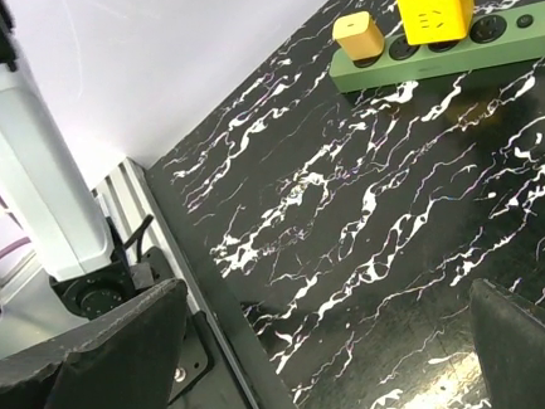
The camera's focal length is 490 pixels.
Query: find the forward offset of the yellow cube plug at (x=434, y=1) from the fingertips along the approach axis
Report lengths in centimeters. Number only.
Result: 37.2
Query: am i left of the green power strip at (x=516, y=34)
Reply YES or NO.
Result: YES
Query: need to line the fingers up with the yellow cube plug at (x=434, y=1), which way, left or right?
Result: right
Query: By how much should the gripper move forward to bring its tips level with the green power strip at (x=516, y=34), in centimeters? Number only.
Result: 36.6
